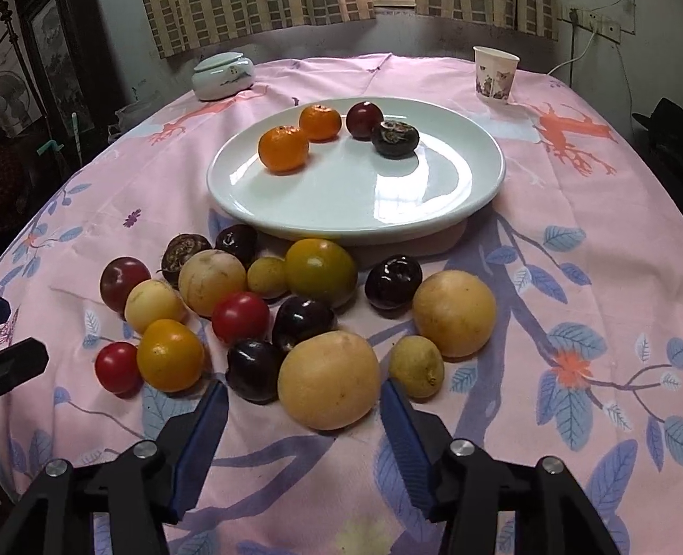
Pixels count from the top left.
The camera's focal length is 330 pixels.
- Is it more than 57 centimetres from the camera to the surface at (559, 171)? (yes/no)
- No
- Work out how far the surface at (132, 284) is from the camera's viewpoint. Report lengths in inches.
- Approximately 7.2 inches
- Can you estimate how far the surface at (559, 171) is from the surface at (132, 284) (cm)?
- Approximately 39.0 centimetres
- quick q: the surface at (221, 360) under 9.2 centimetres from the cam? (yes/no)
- No
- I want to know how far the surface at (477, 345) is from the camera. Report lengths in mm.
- Approximately 149 millimetres
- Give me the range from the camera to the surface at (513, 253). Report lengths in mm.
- Approximately 206 millimetres
